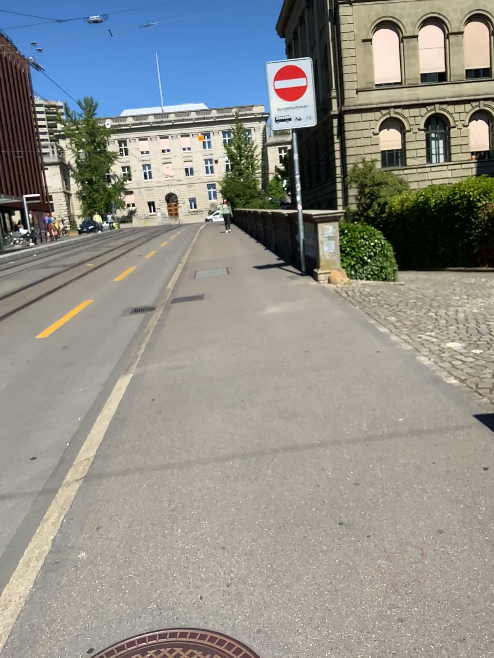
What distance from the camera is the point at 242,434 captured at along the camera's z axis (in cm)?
333

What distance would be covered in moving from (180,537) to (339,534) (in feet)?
2.23

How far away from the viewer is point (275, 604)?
1924 millimetres

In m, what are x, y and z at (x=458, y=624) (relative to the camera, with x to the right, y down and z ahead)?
(0.67, 0.94, 1.75)

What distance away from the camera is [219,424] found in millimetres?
3525

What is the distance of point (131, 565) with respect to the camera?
7.31 feet

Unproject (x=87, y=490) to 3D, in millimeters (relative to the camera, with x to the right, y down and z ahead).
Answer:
(-835, 853, 2867)

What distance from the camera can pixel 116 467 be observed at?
3080mm

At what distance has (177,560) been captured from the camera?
2225mm

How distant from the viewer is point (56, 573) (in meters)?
2.25

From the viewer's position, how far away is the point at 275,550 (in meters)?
2.21

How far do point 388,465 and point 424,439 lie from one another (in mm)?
384

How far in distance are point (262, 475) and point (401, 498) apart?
703mm

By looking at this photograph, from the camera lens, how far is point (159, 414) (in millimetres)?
3803

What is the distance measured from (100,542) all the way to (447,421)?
2032mm

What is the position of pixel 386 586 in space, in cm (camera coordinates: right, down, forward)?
(48, 91, 194)
